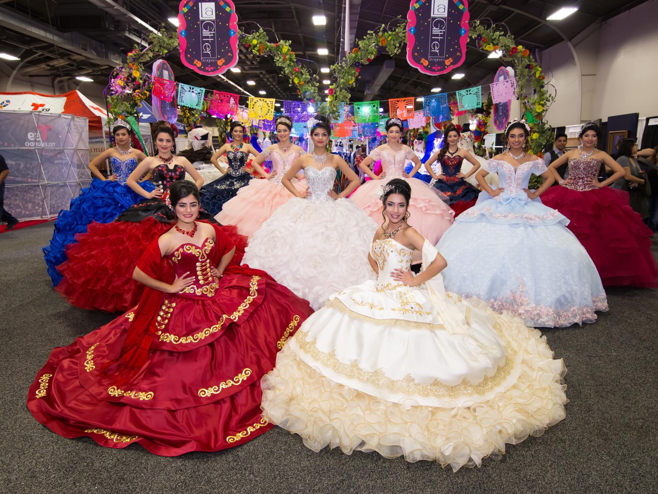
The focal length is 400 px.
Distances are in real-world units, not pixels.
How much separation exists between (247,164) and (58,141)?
310 inches

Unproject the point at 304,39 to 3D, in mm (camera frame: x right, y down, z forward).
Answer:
(-1108, -9694, 18591)

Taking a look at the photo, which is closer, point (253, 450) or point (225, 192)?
point (253, 450)

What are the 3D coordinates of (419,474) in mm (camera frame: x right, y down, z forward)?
(526, 1306, 2332)

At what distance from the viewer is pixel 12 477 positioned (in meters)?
2.46

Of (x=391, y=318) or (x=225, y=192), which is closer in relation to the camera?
(x=391, y=318)

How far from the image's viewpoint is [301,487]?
90.1 inches

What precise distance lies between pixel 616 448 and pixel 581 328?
6.20ft

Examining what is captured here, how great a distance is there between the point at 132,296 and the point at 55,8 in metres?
14.3

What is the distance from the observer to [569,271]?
4.12 m

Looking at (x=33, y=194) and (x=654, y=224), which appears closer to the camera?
(x=654, y=224)

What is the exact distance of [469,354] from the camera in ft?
8.39

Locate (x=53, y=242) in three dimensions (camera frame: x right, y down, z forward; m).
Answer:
(-3.68, -0.07, 5.58)

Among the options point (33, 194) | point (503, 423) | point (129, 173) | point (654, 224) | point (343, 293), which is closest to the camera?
point (503, 423)

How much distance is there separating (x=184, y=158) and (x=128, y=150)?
1.64 meters

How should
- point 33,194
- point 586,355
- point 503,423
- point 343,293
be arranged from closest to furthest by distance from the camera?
point 503,423 → point 343,293 → point 586,355 → point 33,194

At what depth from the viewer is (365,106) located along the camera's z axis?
38.3 feet

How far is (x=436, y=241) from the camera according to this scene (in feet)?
19.1

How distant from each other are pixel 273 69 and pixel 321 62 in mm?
2829

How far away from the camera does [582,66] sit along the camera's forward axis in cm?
1259

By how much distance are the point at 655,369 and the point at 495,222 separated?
6.72 feet

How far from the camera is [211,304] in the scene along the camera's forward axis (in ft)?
9.95

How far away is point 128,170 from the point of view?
633 centimetres
